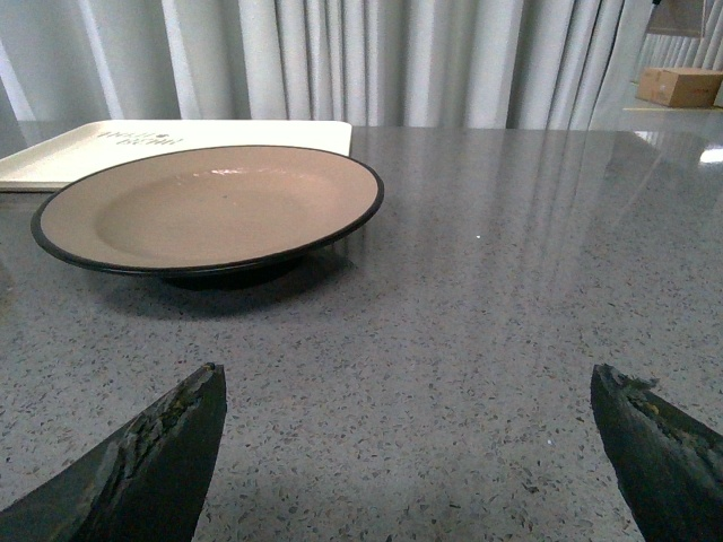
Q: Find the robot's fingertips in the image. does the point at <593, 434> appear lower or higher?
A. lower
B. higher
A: A
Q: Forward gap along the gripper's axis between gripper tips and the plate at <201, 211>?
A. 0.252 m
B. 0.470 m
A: A
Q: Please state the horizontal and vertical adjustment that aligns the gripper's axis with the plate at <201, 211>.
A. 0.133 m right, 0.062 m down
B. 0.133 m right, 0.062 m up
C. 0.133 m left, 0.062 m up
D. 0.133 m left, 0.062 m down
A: D
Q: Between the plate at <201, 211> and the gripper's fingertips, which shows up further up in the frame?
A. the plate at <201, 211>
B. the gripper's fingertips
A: A
